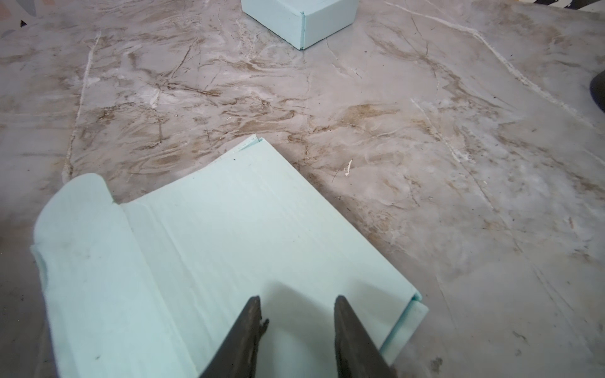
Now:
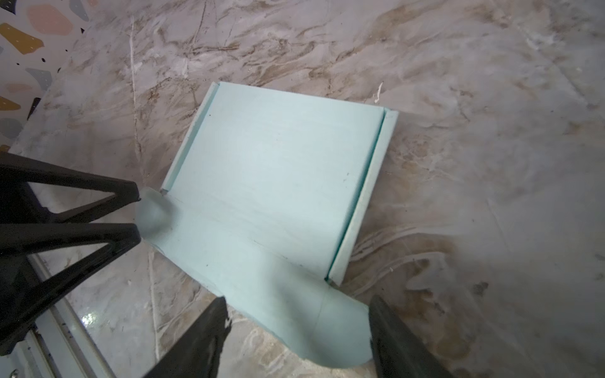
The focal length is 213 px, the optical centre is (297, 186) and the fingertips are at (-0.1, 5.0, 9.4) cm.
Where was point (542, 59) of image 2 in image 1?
[463, 169]
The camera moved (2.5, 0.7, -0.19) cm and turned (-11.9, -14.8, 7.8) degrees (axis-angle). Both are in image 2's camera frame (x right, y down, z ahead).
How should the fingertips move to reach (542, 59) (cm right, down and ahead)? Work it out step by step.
Match in image 1: (463, 169)
Lens distortion: small
With the camera's turn undone = (463, 169) rotated by (11.9, 14.8, -7.8) degrees = (584, 74)
Parallax in x = 584 - 542 = 42 px
Pixels from centre = 584 - 297 = 287 px
Depth = (focal length × move right - pixels from centre × move ahead) / parallax = (213 × 2.5 - 287 × (-0.19)) / 42 = (532.5 - (-54.53)) / 42 = 587.03 / 42 = 14.0 cm
Right of the camera ≈ 16.1 cm
Down from the camera ≈ -7.8 cm
Offset = (right, down, depth) - fingertips = (16.1, -7.8, 14.0) - (-0.1, 5.0, 9.4) = (16.2, -12.8, 4.6) cm
Would closing now pinch that exact spot? no
